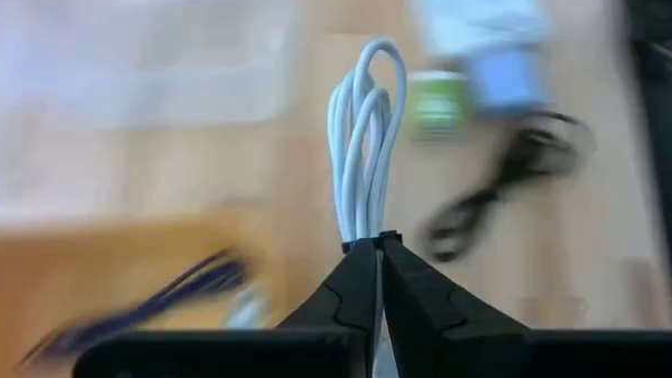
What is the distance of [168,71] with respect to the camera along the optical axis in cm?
30.3

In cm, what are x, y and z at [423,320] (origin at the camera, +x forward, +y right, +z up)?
(6.4, 1.6, -2.4)

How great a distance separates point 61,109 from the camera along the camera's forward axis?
300 mm

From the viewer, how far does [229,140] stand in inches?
11.21

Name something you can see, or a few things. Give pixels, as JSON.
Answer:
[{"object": "coil", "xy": [365, 220]}, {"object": "coiled white cable", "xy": [365, 121]}]

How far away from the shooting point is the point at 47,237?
0.901ft

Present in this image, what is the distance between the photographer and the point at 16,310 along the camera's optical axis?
246 millimetres

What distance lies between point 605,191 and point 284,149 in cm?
24.2

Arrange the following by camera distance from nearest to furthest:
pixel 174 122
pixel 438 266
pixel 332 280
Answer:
1. pixel 332 280
2. pixel 438 266
3. pixel 174 122

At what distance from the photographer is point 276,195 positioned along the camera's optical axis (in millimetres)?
272

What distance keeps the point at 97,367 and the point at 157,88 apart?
0.31 metres

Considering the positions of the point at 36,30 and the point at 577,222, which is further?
the point at 36,30

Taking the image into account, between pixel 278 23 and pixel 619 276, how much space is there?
32.5 cm

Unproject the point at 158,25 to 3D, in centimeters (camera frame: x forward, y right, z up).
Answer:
(31.4, -15.3, 14.2)

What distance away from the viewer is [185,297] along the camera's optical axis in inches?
10.13

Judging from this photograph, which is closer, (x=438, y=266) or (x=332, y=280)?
(x=332, y=280)

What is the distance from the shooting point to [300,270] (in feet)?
0.84

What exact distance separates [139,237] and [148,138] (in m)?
0.08
